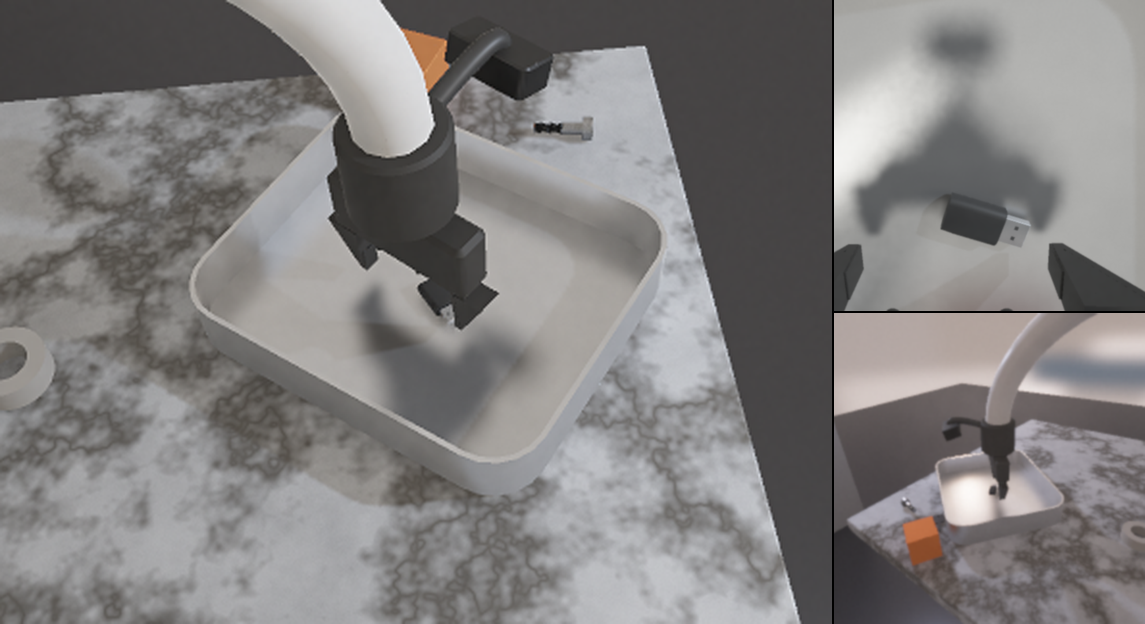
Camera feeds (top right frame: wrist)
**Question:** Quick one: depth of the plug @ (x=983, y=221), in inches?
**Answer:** I'd estimate 6.2 inches.

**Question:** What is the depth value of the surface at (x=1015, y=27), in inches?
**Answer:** Estimated at 5.7 inches.

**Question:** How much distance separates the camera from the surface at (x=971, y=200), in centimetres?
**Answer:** The surface at (x=971, y=200) sits about 15.8 centimetres away.

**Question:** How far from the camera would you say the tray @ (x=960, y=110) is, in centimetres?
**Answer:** Approximately 15.3 centimetres.

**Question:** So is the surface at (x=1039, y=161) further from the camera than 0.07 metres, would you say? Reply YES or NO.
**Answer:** YES

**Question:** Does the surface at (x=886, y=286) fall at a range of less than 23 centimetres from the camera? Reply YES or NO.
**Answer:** YES

